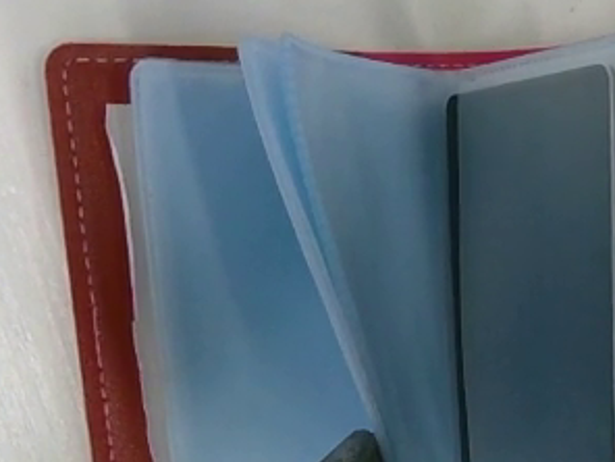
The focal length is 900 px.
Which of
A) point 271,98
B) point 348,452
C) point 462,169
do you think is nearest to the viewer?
point 348,452

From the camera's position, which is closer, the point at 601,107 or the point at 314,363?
the point at 601,107

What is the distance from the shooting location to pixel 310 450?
17.5cm

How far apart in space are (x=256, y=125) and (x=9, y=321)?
0.056 m

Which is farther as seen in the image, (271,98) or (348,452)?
(271,98)

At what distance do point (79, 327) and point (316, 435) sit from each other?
4.7 cm

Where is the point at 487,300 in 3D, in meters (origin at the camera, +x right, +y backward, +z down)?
(0.034, -0.169, 0.013)

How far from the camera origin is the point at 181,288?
171 mm

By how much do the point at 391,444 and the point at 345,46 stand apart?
0.081 meters

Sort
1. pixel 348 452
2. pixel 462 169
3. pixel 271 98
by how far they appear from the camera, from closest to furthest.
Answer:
1. pixel 348 452
2. pixel 271 98
3. pixel 462 169

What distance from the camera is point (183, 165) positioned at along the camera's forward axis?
6.74 inches

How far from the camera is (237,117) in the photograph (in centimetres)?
17.3

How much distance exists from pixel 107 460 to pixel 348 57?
8.7 cm

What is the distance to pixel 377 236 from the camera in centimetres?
16.7

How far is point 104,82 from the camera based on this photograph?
0.578 ft

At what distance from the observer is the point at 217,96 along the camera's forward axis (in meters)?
0.173

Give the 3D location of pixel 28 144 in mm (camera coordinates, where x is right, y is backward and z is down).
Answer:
(-47, -174, -14)

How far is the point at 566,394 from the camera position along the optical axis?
0.479 ft

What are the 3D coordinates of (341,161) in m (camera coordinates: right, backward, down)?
(0.007, -0.163, -0.012)

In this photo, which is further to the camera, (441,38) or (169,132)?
(441,38)

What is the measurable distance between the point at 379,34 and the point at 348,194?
4.3 centimetres

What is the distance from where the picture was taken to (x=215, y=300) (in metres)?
0.172
